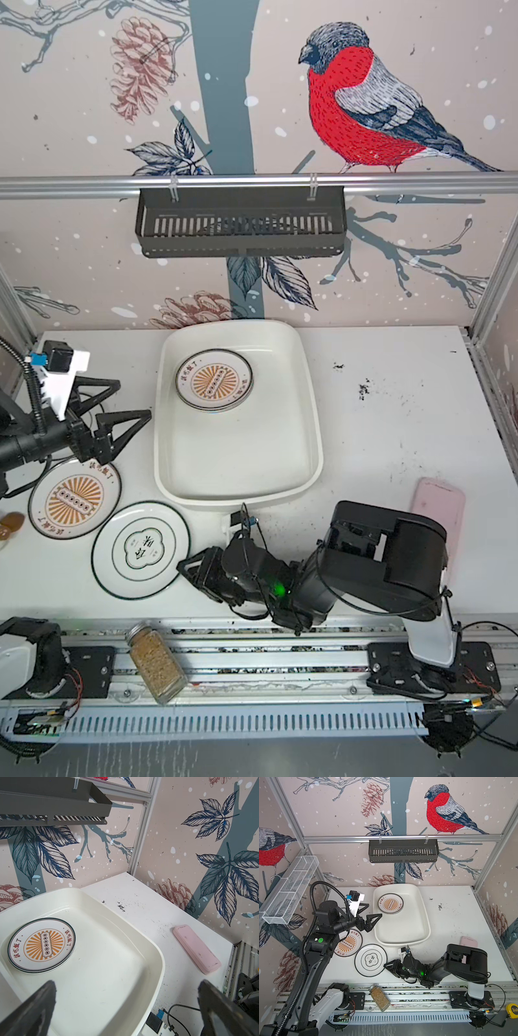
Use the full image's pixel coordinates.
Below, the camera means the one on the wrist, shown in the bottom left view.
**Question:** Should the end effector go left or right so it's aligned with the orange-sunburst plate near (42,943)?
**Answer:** left

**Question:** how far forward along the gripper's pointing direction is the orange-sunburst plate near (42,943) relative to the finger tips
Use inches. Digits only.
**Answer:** 11.6

